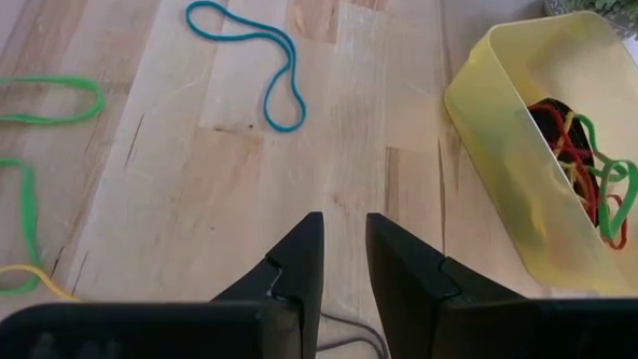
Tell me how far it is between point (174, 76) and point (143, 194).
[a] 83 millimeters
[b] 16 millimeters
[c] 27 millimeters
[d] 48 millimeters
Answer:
a
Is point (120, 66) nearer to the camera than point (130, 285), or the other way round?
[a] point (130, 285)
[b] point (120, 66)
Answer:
a
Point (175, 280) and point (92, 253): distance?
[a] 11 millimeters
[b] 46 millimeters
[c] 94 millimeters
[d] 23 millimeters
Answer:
b
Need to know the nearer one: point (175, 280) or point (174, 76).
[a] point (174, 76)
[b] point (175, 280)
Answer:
b
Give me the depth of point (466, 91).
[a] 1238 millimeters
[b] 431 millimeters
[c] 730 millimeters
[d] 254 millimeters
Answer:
d
